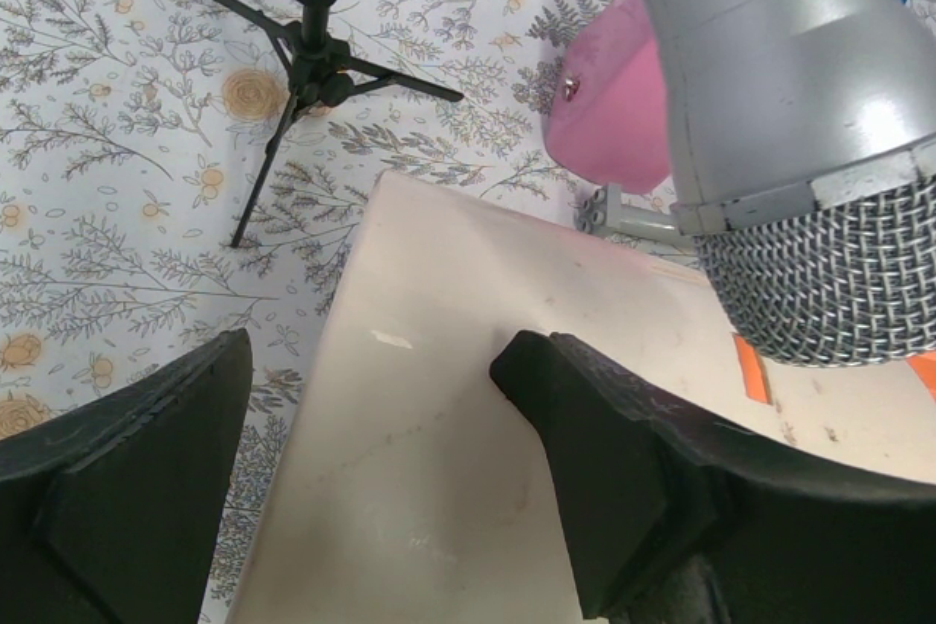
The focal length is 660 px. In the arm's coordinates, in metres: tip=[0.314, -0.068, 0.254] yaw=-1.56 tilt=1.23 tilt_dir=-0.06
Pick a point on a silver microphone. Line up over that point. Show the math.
Silver microphone: pixel (831, 143)
Spot straight below the gripper: (387, 347)
Error right in the picture ≈ 0.053 m
Error up in the picture ≈ 0.016 m
Picture right, in the arm's axes = (cos(yaw), sin(yaw)) = (cos(-1.56), sin(-1.56)) = (0.011, -1.000)
Picture up, in the arm's axes = (-sin(yaw), cos(yaw)) = (1.000, 0.011)
Move = error right * picture right + error up * picture up = 0.053 * (0.011, -1.000) + 0.016 * (1.000, 0.011) = (0.017, -0.053) m
Goal = tip + move = (0.314, -0.068) + (0.017, -0.053) = (0.331, -0.121) m
Length of the move = sqrt(0.017^2 + (-0.053)^2) = 0.056 m
Lined up before the move (within 0.02 m)? 0.056 >= 0.02, so no
